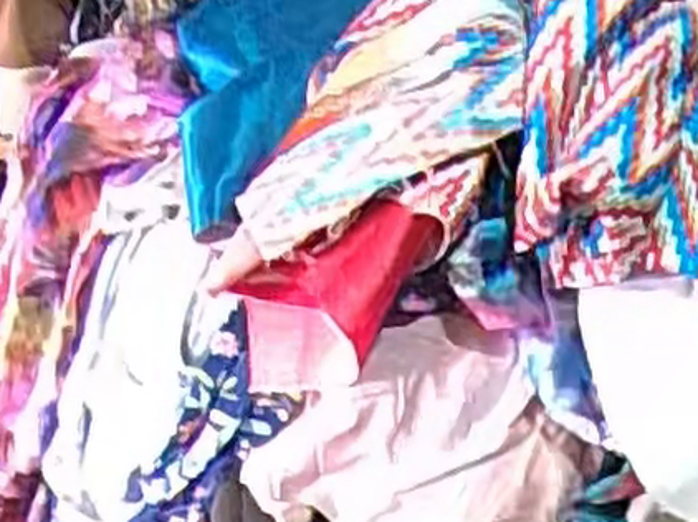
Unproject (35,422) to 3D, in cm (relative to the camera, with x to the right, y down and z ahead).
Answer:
(-20.7, 10.7, 77.3)

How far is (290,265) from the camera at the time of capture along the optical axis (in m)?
0.621

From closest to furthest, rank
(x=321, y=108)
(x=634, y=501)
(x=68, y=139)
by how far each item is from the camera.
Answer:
1. (x=634, y=501)
2. (x=321, y=108)
3. (x=68, y=139)

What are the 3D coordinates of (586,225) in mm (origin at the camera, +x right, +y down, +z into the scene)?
(120, -18, 600)

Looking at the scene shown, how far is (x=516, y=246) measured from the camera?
2.071 feet

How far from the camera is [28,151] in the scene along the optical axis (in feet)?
2.591

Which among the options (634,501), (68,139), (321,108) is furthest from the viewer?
(68,139)

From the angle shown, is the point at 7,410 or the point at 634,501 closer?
the point at 634,501

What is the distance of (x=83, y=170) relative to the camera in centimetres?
74.6

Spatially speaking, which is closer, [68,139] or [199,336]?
[199,336]

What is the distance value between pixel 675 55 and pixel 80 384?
0.402 m

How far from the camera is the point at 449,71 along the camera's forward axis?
0.642 m

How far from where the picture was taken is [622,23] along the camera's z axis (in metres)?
0.648

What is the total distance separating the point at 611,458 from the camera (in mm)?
597

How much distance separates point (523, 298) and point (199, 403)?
18.9 centimetres

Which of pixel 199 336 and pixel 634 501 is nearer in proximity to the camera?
pixel 634 501

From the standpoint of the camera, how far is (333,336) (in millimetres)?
638

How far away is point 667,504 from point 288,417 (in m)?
0.206

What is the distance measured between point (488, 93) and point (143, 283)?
232 mm

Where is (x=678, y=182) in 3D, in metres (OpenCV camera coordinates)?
(0.166, -0.040, 0.600)

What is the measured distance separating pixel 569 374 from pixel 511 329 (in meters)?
0.038

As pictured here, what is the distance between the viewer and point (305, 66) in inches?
27.40

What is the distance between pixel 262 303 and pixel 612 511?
0.696ft
